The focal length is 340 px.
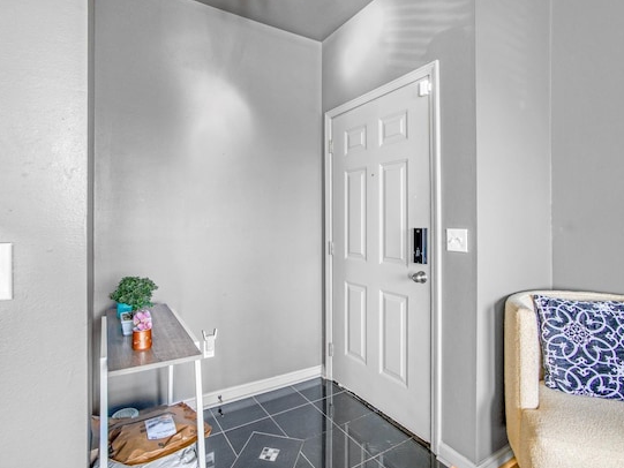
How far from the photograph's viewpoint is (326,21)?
8.29ft

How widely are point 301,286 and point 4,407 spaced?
208 centimetres

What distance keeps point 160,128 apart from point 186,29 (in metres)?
0.69

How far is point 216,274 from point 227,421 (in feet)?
3.05

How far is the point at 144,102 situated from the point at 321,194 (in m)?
1.40

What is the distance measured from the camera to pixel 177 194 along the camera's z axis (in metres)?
2.23

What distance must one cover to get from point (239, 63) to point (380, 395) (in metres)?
2.46

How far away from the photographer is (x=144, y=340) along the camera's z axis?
135cm

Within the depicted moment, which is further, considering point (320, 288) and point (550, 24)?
point (320, 288)

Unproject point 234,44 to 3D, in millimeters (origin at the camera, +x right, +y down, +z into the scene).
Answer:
(-547, -1338, 2417)

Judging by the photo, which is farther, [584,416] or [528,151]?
[528,151]

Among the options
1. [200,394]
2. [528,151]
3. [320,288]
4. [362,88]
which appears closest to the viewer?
[200,394]

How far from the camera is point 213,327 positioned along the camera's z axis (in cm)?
235

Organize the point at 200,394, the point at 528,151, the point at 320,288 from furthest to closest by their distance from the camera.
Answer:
the point at 320,288, the point at 528,151, the point at 200,394

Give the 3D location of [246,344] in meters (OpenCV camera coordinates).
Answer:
(-0.48, 0.79, 2.48)

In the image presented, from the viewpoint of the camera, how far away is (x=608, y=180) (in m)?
1.83

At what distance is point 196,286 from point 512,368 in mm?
1849

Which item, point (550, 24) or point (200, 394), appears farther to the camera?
point (550, 24)

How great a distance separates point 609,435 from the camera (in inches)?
50.1

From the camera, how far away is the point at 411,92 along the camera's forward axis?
2.00m

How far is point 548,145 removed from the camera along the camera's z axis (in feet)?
6.68

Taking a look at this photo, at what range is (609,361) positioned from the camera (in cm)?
155

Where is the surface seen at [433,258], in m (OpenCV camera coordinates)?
(0.65, 0.13, 1.88)
